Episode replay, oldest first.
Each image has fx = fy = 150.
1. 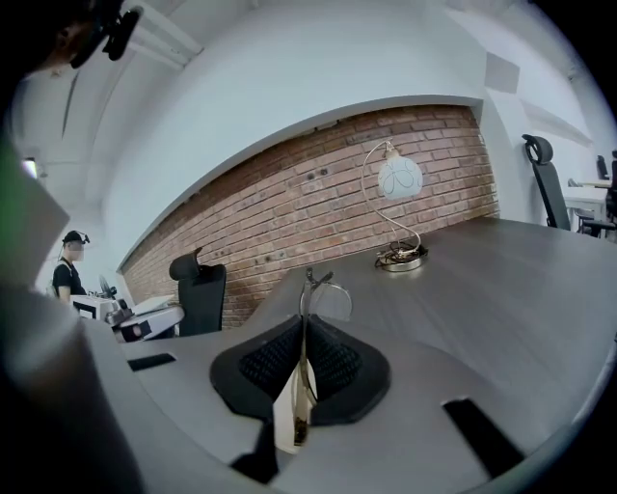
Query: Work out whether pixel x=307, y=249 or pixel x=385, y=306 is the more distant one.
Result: pixel x=307, y=249
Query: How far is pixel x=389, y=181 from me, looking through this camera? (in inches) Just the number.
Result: 14.1
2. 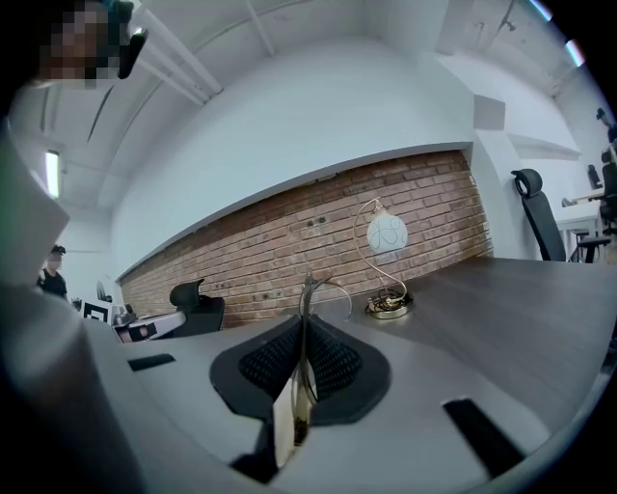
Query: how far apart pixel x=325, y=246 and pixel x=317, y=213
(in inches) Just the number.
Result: 7.6
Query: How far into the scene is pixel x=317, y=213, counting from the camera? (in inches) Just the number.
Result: 32.1
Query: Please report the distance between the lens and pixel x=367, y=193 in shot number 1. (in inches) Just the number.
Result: 26.6
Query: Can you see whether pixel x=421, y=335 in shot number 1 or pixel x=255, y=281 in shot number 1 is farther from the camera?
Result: pixel x=255, y=281 in shot number 1
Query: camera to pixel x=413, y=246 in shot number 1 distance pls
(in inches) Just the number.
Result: 17.6
